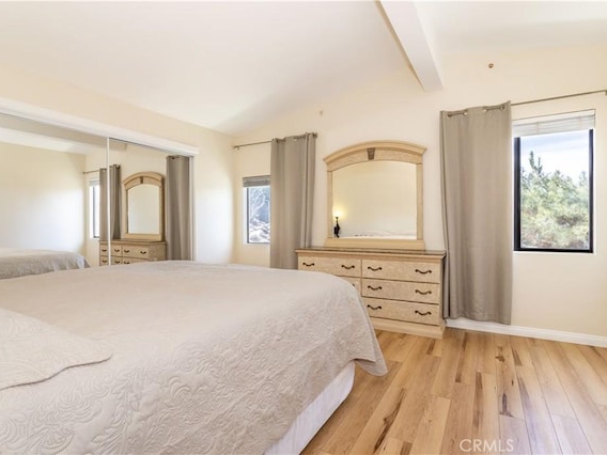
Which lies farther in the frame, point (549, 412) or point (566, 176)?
point (566, 176)

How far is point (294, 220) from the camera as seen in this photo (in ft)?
13.9

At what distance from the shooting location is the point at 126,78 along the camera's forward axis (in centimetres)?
288

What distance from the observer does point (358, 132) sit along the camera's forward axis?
398cm

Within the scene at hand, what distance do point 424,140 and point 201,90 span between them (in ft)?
7.83

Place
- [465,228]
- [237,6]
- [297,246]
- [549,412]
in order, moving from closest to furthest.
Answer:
[549,412], [237,6], [465,228], [297,246]

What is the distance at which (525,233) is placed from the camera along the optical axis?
3290 mm

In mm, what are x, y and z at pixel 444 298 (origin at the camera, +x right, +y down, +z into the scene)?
(1421, 720, 3425)

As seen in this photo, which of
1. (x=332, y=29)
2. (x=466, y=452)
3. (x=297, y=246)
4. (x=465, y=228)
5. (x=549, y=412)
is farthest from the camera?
(x=297, y=246)

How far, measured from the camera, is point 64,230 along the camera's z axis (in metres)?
2.89

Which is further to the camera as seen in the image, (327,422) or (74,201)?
(74,201)

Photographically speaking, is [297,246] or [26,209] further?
[297,246]

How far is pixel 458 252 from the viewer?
3.36 meters

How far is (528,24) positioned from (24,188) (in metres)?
4.24

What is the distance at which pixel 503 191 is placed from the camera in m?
3.17

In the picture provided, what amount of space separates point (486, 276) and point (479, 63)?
2094 millimetres

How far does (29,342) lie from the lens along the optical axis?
2.56 ft

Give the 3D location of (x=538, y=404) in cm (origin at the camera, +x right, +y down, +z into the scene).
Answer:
(139, 105, 202)

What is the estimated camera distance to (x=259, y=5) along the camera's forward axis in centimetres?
241

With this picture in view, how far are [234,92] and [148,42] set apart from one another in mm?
1113

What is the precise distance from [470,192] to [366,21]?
1.84m

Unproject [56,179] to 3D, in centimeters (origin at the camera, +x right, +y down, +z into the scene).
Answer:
(-211, -40, 282)

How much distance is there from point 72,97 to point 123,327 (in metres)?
2.65
